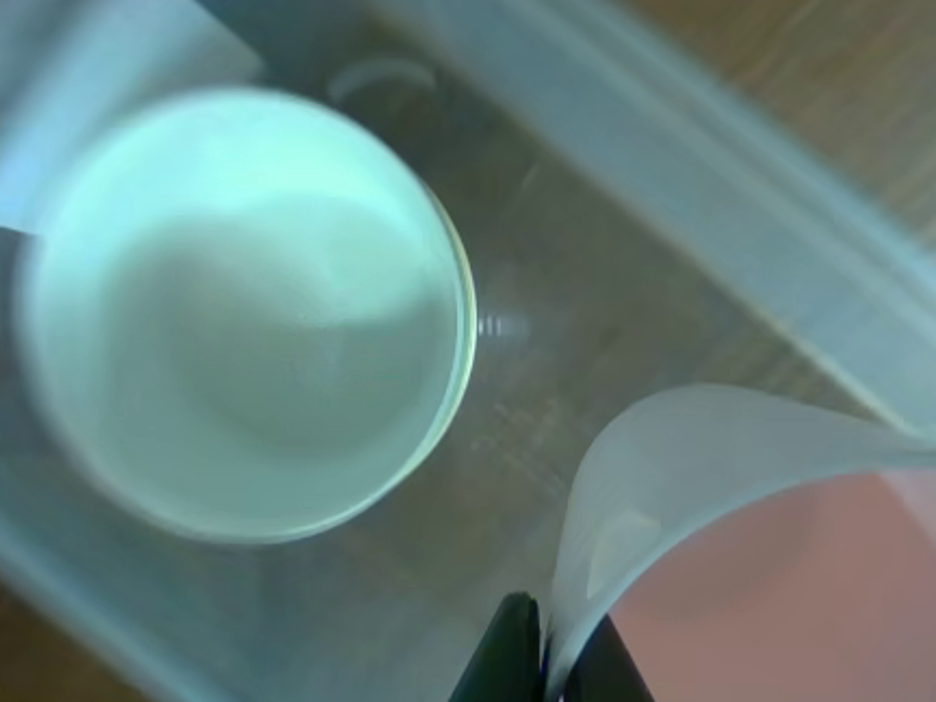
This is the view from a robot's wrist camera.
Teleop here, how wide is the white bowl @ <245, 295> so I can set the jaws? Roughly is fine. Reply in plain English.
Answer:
That'd be about 12 cm.
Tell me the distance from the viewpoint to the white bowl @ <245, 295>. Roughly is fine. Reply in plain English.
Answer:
About 22 cm from the camera.
